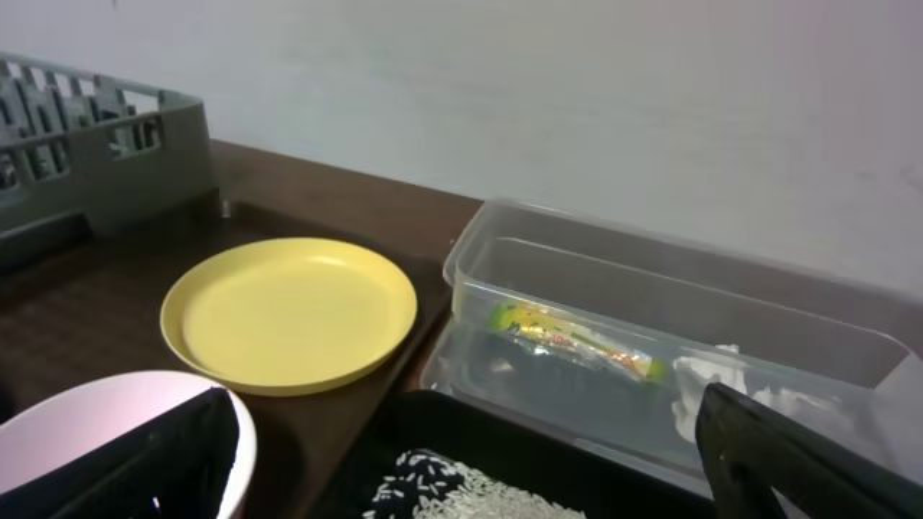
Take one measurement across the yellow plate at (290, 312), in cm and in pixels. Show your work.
Physical size ≈ 18.1 cm
Edge pixels: (162, 325), (415, 309)
Size in the image = √((415 − 162)² + (325 − 309)²) = 254 px
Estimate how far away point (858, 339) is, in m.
0.34
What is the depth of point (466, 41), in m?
0.55
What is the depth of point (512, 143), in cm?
59.0
